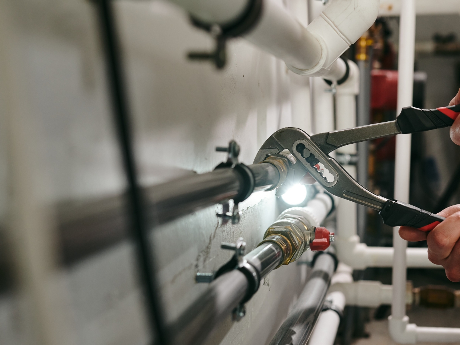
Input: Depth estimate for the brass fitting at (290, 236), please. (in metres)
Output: I'd estimate 0.453 metres.
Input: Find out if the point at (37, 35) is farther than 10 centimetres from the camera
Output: Yep.
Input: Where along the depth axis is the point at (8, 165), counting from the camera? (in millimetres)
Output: I'd estimate 229 millimetres.
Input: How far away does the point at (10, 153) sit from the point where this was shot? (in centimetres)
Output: Roughly 22.6 centimetres from the viewpoint.
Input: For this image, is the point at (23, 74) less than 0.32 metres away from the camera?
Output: Yep.
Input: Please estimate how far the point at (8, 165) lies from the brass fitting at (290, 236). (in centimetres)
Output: I get 27.1 centimetres.
